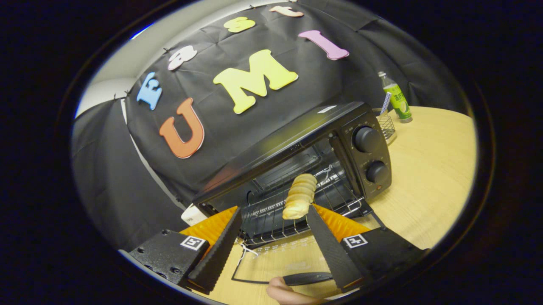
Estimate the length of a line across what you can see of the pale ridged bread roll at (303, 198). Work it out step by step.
Real size ≈ 4.4 cm
Opposite edges: (287, 193), (313, 202)
Size in the image = √((313 − 287)² + (202 − 193)²) = 28 px
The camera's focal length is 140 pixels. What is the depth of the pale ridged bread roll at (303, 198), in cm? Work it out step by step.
Depth = focal length × real size / size in the image = 140 × 4.4 / 28 = 22.0 cm
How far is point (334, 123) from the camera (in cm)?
14.6
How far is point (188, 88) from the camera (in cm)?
58.7
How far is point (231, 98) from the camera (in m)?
0.580
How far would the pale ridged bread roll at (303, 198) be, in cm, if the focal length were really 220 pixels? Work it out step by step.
Depth = focal length × real size / size in the image = 220 × 4.4 / 28 = 34.6 cm
